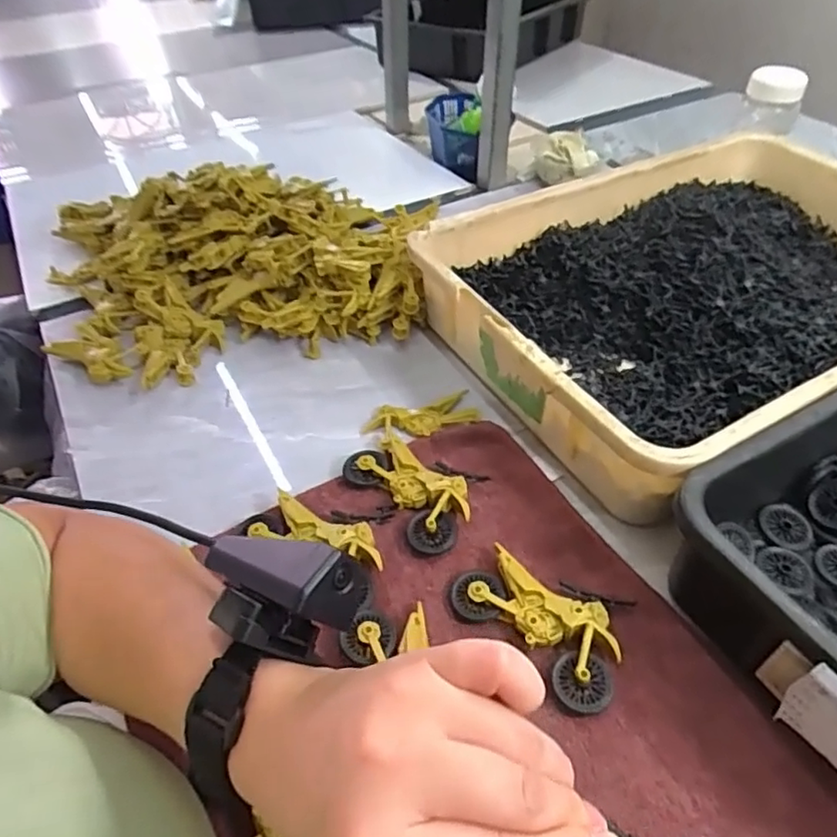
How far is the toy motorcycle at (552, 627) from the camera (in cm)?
41.1
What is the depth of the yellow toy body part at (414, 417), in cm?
55.1
